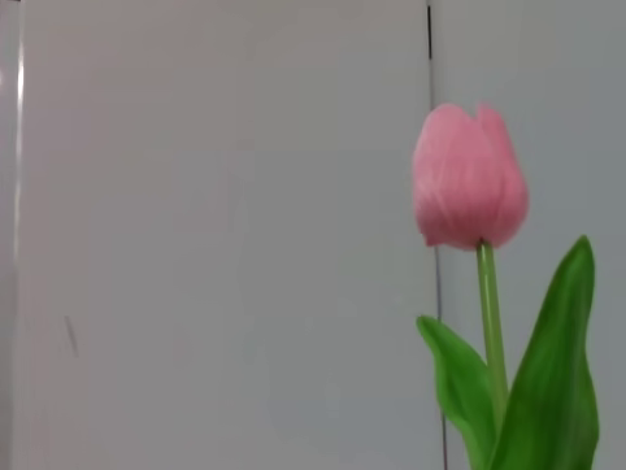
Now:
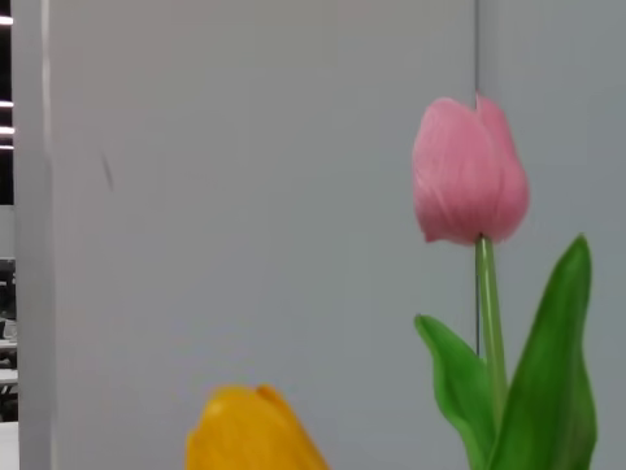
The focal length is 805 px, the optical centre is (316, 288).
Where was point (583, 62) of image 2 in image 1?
[536, 227]
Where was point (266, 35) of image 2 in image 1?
[232, 201]
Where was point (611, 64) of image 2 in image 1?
[561, 230]
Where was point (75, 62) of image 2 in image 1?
[43, 231]
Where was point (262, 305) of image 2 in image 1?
[226, 465]
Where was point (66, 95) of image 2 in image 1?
[33, 262]
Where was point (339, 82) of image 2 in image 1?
[303, 242]
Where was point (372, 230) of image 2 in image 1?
[336, 385]
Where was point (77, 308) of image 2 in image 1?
out of view
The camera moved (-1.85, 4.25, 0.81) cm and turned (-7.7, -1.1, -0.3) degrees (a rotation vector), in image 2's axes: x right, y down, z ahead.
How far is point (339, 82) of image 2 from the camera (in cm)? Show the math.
In image 1: (303, 242)
Lens distortion: small
With the camera's turn undone = (303, 242) rotated by (7.7, 1.1, 0.3) degrees = (319, 132)
Shift in y = 132 − 82 = 50 px
Pixels from centre = 132 − 288 = -156 px
Depth = (focal length × move down − pixels from centre × move ahead) ÷ shift = (805 × 4.25 − (-156) × 0.81) ÷ 50 = (3421.25 − (-126.36)) ÷ 50 = 3547.61 ÷ 50 = 71.0 cm
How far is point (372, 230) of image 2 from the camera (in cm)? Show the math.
In image 1: (336, 385)
Lens distortion: small
With the camera's turn undone = (336, 385) rotated by (7.7, 1.1, 0.3) degrees = (351, 277)
Shift in y = 277 − 230 = 47 px
Pixels from centre = 277 − 288 = -11 px
Depth = (focal length × move down − pixels from centre × move ahead) ÷ shift = (805 × 4.25 − (-11) × 0.81) ÷ 47 = (3421.25 − (-8.91)) ÷ 47 = 3430.16 ÷ 47 = 73.0 cm
